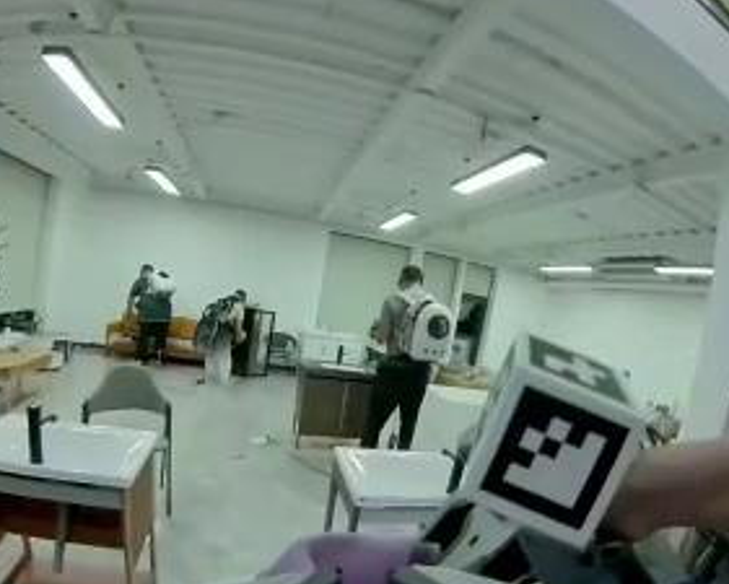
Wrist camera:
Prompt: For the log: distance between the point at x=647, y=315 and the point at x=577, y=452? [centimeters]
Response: 558.7 centimeters

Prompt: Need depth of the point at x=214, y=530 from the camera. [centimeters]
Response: 183.1 centimeters

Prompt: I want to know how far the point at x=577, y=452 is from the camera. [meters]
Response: 0.145 meters

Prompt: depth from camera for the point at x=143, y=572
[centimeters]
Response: 125.0 centimeters

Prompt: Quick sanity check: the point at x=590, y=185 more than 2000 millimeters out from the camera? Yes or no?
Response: yes

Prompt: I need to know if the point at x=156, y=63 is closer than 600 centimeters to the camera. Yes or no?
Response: yes

